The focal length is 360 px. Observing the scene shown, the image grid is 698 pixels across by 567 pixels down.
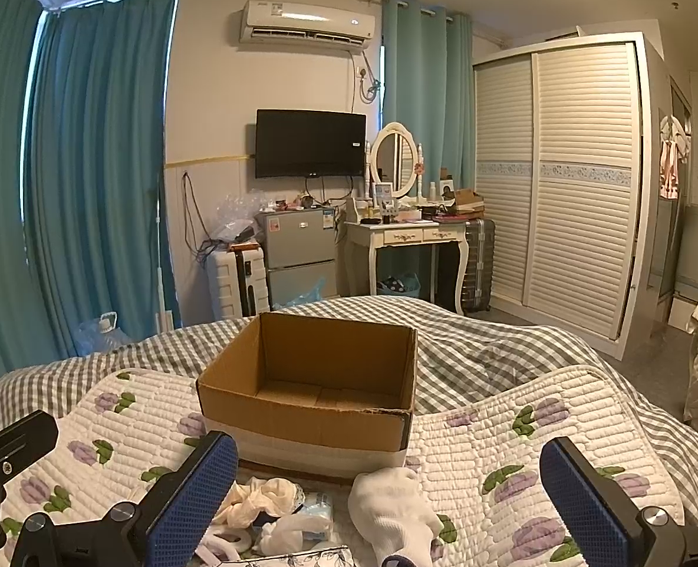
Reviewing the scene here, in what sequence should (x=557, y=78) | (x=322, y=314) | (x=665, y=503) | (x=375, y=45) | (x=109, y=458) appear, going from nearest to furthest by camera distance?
(x=665, y=503), (x=109, y=458), (x=322, y=314), (x=557, y=78), (x=375, y=45)

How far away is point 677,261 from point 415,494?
321.8 centimetres

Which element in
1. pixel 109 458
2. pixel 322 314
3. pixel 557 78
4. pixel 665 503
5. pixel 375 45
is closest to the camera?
pixel 665 503

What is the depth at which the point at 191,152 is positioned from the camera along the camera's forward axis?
6.425ft

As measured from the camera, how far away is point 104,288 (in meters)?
1.882

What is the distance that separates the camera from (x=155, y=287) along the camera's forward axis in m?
2.013

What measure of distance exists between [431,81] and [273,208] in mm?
1585

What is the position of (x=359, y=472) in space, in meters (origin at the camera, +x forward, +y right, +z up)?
(0.332, 0.007, -0.190)

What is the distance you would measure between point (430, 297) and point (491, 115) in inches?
61.49

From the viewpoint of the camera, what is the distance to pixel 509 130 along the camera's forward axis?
236.5 centimetres

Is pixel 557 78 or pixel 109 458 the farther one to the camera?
pixel 557 78

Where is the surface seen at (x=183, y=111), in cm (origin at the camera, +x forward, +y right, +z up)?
(187.7, -102.4, 107.0)

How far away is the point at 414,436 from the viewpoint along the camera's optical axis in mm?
426

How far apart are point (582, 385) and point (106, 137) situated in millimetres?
2418

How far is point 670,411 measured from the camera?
1162 millimetres

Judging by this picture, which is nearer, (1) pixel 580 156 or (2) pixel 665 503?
(2) pixel 665 503

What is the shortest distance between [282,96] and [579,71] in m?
1.897

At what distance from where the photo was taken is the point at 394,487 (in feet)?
0.935

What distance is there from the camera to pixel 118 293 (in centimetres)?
191.5

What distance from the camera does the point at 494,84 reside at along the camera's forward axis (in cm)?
240.1

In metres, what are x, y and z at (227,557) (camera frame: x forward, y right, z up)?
(0.237, -0.115, -0.230)

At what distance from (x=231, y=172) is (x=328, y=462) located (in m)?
2.074
